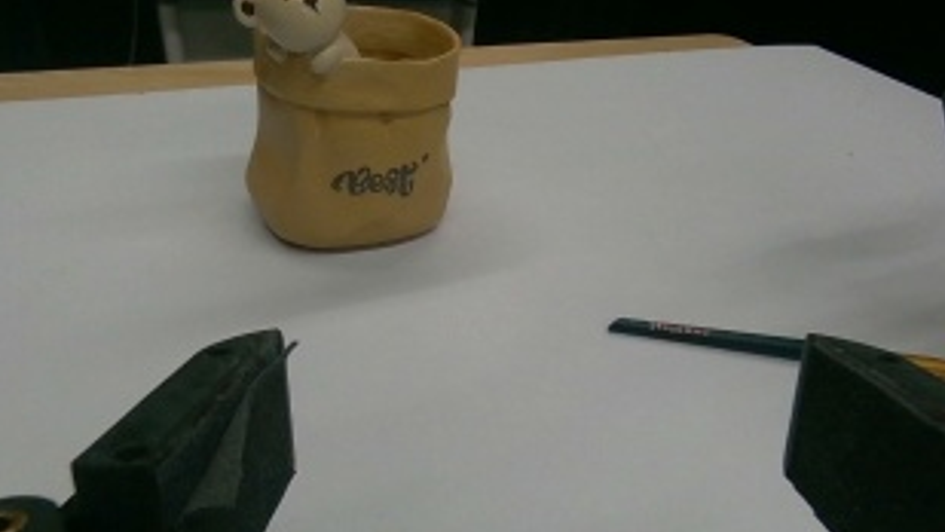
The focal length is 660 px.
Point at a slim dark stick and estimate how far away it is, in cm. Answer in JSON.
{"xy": [769, 347], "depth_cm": 25.5}
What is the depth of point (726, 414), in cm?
22.7
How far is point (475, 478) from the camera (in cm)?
19.2
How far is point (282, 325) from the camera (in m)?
0.233
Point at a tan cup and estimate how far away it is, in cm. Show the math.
Location: (350, 163)
Edges: (257, 123), (443, 131)
Apparent span = sqrt((443 - 257)^2 + (131 - 123)^2) = 186 px
Real span: about 7.0 cm
Depth = focal length * real span / apparent span = 660 * 7.0 / 186 = 24.8 cm
